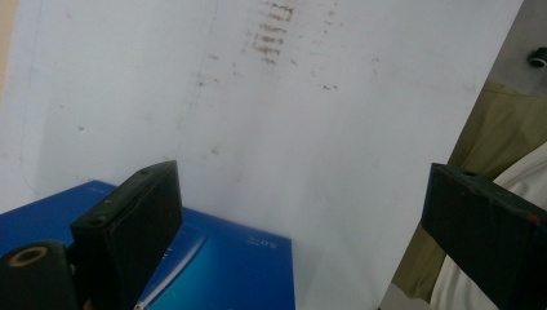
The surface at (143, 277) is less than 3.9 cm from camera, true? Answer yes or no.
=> no
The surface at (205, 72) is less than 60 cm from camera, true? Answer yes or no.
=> yes
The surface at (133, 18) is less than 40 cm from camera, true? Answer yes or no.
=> yes
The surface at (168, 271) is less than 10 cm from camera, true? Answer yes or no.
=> no
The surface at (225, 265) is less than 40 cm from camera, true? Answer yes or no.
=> yes
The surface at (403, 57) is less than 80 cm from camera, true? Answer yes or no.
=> yes
